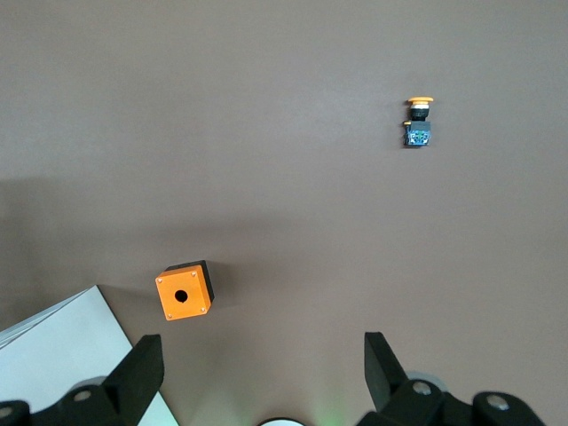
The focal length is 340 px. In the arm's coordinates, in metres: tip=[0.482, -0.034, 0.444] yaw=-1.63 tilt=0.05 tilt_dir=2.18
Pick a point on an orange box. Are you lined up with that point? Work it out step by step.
Orange box: at (184, 284)
Spot straight below the gripper: (287, 211)
Offset right in the image ≈ -0.171 m
Offset up in the image ≈ -0.112 m
Image right, in the arm's axes = (cos(yaw), sin(yaw)) = (cos(-1.63), sin(-1.63)) = (-0.059, -0.998)
Image up, in the arm's axes = (-sin(yaw), cos(yaw)) = (0.998, -0.059)
Move = offset right * image right + offset up * image up = -0.171 * (-0.059, -0.998) + (-0.112) * (0.998, -0.059) = (-0.102, 0.177) m
Target = tip + move = (0.482, -0.034) + (-0.102, 0.177) = (0.380, 0.143) m
Length of the move = sqrt((-0.102)^2 + 0.177^2) = 0.204 m
Lined up (within 0.02 m)? 0.204 >= 0.02, so no
